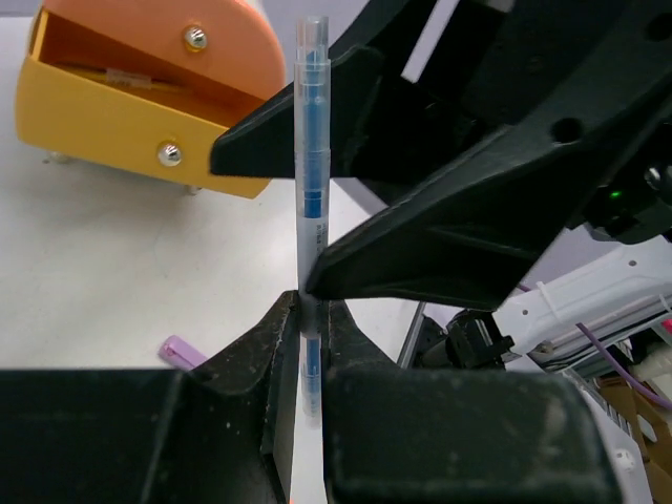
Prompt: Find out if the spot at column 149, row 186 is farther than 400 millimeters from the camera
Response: Yep.

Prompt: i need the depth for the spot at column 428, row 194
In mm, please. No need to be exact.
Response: 108

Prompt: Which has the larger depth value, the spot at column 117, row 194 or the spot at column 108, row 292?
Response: spot at column 117, row 194

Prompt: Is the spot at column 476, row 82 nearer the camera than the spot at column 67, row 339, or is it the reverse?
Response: spot at column 476, row 82

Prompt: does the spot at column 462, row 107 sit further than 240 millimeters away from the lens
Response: Nope.

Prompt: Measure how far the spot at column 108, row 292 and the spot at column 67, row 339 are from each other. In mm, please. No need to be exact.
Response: 60

